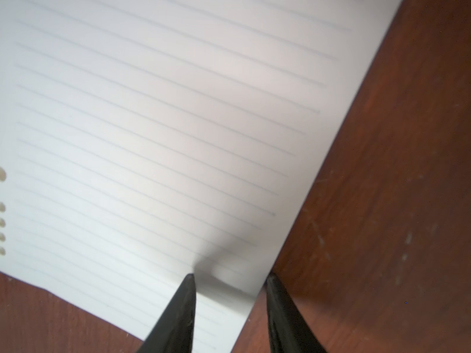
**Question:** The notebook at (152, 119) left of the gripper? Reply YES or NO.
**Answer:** YES

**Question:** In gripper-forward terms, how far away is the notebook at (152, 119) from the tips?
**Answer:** about 0.020 metres

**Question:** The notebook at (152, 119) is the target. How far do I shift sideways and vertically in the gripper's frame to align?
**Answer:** 0.035 metres left, then 0.070 metres up

